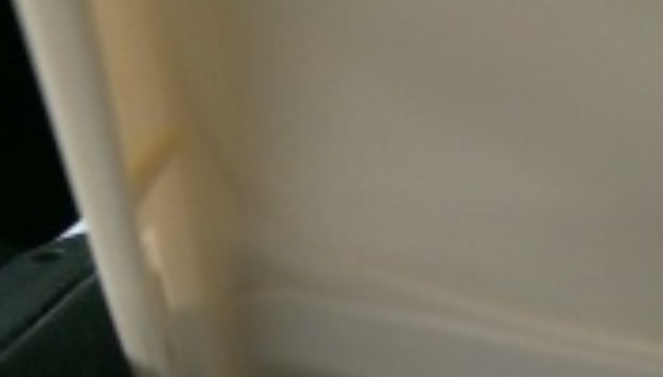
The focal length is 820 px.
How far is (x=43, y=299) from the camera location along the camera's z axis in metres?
0.079

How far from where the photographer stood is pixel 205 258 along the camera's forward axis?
8.0cm

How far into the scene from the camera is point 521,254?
0.211ft

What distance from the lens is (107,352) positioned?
0.084 m

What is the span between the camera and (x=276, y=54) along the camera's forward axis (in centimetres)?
5.8

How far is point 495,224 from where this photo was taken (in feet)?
0.207
